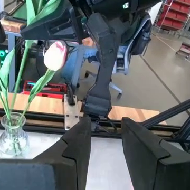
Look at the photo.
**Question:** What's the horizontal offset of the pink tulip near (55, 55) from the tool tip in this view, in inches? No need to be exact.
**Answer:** 3in to the left

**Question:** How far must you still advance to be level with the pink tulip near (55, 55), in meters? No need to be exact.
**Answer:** 0.20m

